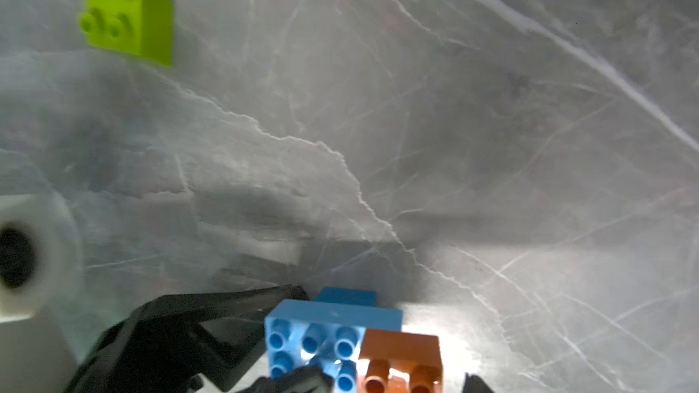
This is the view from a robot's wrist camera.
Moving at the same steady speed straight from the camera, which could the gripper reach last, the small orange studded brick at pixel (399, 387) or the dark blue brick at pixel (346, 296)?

the dark blue brick

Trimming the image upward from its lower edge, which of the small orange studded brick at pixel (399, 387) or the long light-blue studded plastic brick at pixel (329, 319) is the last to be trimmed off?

the long light-blue studded plastic brick

